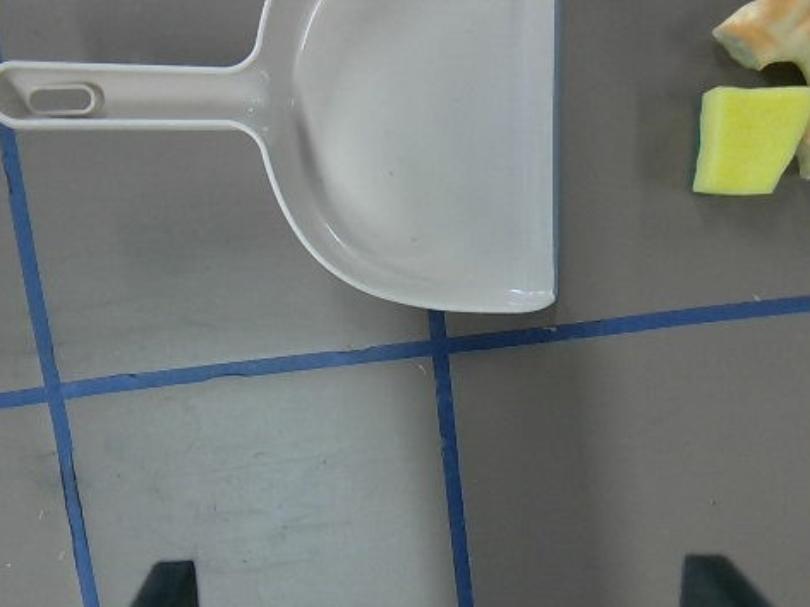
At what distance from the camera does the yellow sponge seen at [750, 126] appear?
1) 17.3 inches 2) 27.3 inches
1
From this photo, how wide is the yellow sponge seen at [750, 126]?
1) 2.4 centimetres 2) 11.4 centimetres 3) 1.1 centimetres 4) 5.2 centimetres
4
